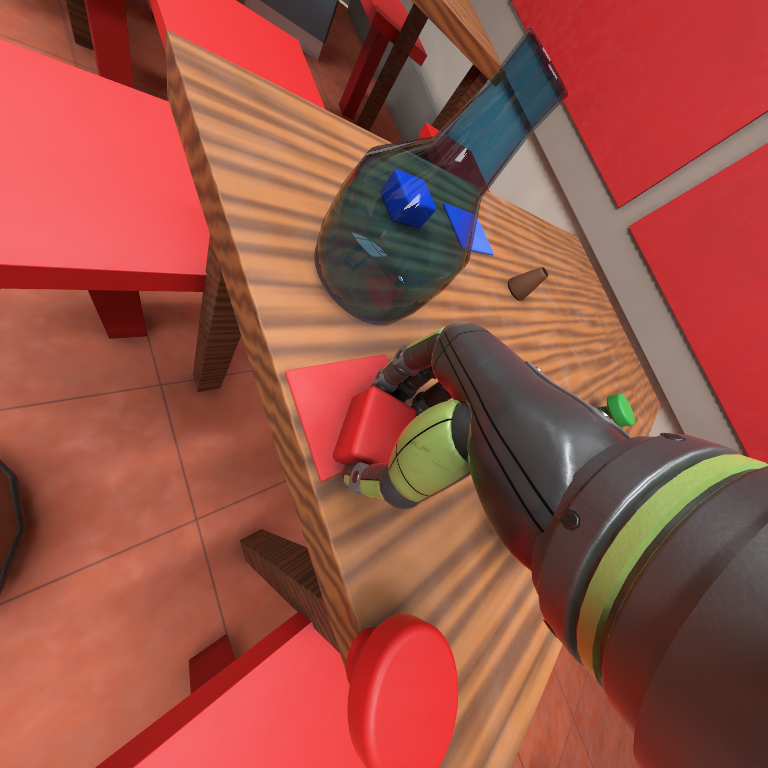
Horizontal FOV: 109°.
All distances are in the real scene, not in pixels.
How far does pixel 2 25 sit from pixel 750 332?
2739mm

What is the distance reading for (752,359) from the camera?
3.571 ft

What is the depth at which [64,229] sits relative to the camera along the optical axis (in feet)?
1.17

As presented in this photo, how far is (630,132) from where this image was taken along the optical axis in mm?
1214

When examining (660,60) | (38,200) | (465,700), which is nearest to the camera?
(465,700)

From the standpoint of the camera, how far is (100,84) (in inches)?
17.27

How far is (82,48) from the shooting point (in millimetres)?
935

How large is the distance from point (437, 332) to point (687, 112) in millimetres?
1838

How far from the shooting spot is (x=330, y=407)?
0.19m

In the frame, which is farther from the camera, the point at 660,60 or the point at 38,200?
the point at 660,60

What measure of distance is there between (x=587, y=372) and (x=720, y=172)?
1.31 metres

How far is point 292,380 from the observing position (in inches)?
7.10

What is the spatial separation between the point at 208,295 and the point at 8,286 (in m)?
0.21

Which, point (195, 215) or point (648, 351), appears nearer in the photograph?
point (195, 215)

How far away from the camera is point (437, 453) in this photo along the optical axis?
98 millimetres

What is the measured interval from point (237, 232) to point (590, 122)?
75.64 inches

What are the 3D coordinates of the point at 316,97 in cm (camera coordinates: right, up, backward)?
(-18.9, 80.3, -76.9)

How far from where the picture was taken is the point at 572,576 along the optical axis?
0.05 meters

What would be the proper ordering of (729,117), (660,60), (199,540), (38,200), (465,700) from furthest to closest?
(660,60), (729,117), (199,540), (38,200), (465,700)

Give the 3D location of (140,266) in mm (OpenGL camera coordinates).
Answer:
(-348, 168, -392)

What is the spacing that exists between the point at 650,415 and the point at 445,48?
2.52 meters

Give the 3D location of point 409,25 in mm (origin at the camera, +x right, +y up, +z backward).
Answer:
(120, 1684, -1288)

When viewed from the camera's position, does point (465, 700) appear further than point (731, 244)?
No
